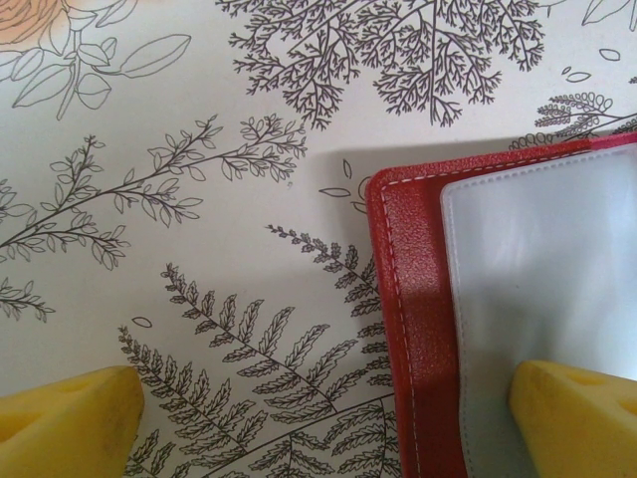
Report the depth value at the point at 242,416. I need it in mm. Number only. 97
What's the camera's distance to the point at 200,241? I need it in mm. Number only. 100
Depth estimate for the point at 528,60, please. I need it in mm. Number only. 101
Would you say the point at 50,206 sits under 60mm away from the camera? No.
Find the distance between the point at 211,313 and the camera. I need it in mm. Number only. 99
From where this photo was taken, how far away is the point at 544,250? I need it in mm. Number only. 92
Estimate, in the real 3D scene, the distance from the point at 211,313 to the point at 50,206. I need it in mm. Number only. 51
